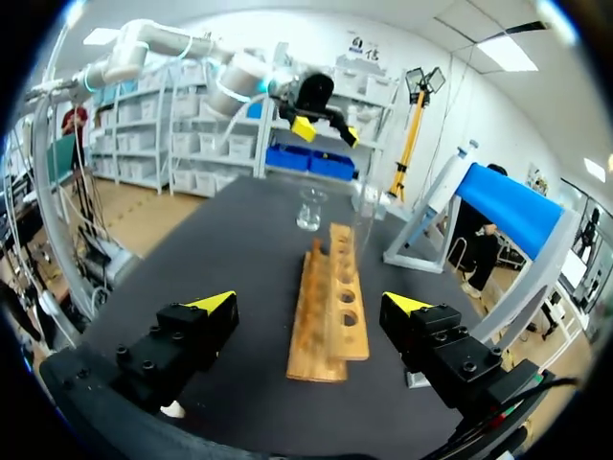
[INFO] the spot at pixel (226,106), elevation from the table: 266 millimetres.
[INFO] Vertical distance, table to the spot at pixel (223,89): 311 millimetres.
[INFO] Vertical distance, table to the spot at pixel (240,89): 310 millimetres.
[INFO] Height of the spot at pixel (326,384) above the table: 0 millimetres.
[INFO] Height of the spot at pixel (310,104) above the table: 284 millimetres.
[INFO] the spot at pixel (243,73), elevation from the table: 353 millimetres.
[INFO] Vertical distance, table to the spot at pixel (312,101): 290 millimetres.
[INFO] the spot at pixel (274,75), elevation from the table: 355 millimetres.
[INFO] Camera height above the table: 245 millimetres.
